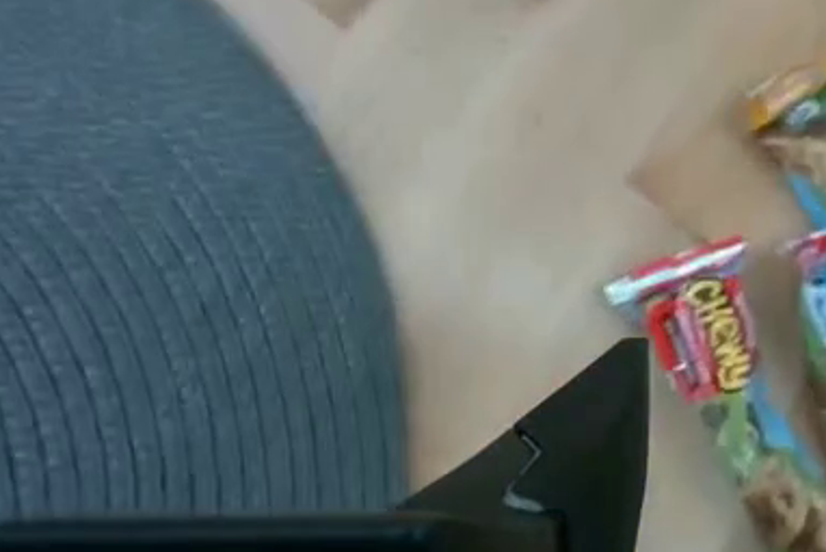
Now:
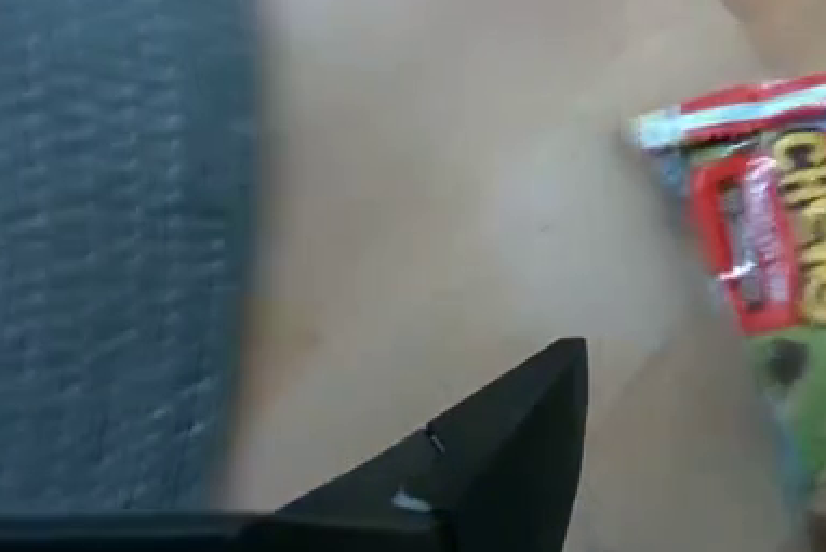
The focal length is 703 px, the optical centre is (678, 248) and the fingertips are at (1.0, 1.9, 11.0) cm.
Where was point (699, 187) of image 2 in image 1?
[650, 320]
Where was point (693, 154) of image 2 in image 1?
[643, 302]
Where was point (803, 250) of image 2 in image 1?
[715, 349]
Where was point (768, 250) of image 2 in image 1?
[695, 352]
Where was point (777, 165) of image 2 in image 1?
[693, 302]
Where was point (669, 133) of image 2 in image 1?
[628, 293]
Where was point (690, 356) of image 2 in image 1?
[661, 418]
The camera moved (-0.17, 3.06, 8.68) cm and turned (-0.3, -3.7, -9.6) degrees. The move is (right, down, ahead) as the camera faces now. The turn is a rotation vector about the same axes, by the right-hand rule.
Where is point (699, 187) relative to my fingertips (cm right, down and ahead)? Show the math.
Same point in image 1: (650, 320)
Lens distortion: small
Corrected for the turn = (650, 320) rotated by (0.3, 3.7, 9.6) degrees = (684, 314)
Disparity in y = 314 - 187 = 127 px
Pixels from centre = 314 - 248 = 66 px
Depth = (focal length * move down - pixels from centre * move ahead) / disparity = (703 * 3.06 - 66 * 8.68) / 127 = (2151.18 - 572.88) / 127 = 1578.3 / 127 = 12.4 cm
Right of the camera = (x - centre x) * depth / focal length = (699 - 678) * 12.4 / 703 = 0.4 cm
Down from the camera = (y - centre y) * depth / focal length = (187 - 248) * 12.4 / 703 = -1.1 cm
Offset = (right, down, depth) - fingertips = (0.4, -1.1, 12.4) - (1.0, 1.9, 11.0) = (-0.6, -3.0, 1.4) cm
Between the fingers? no
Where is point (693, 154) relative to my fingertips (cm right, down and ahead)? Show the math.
Same point in image 1: (643, 302)
Lens distortion: small
Corrected for the turn = (643, 302) rotated by (0.3, 3.7, 9.6) degrees = (680, 295)
Disparity in y = 295 - 154 = 141 px
Pixels from centre = 295 - 248 = 47 px
Depth = (focal length * move down - pixels from centre * move ahead) / disparity = (703 * 3.06 - 47 * 8.68) / 141 = (2151.18 - 407.96) / 141 = 1743.22 / 141 = 12.4 cm
Right of the camera = (x - centre x) * depth / focal length = (693 - 678) * 12.4 / 703 = 0.3 cm
Down from the camera = (y - centre y) * depth / focal length = (154 - 248) * 12.4 / 703 = -1.7 cm
Offset = (right, down, depth) - fingertips = (0.3, -1.7, 12.4) - (1.0, 1.9, 11.0) = (-0.7, -3.6, 1.4) cm
Between the fingers? no
